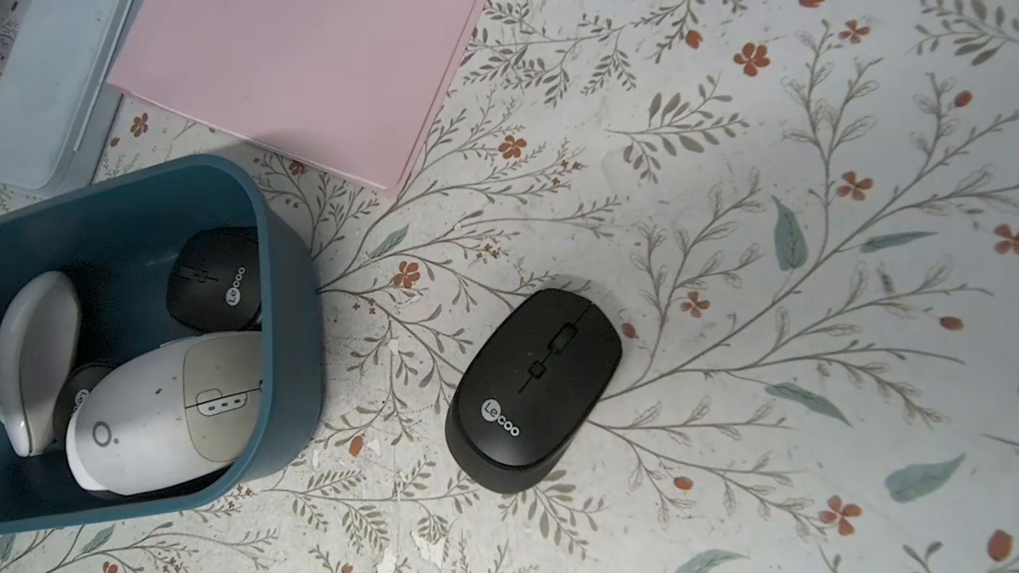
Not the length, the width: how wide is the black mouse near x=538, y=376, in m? 0.06 metres
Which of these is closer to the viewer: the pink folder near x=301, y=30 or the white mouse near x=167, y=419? the white mouse
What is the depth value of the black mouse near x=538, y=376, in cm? 23 centimetres
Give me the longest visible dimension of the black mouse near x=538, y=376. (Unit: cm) 10 centimetres
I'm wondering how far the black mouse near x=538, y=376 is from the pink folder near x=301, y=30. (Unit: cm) 27 centimetres
